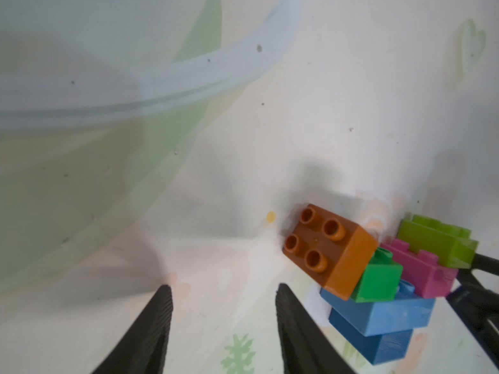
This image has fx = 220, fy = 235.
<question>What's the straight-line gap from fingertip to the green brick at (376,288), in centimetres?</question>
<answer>8.2</answer>
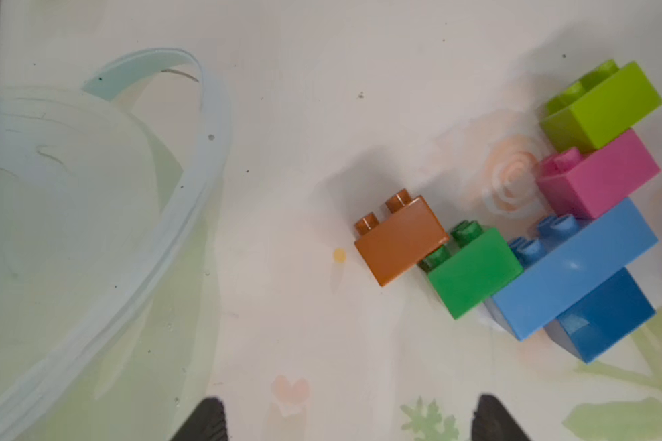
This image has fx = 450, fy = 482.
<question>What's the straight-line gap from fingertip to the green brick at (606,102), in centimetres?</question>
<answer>15.4</answer>
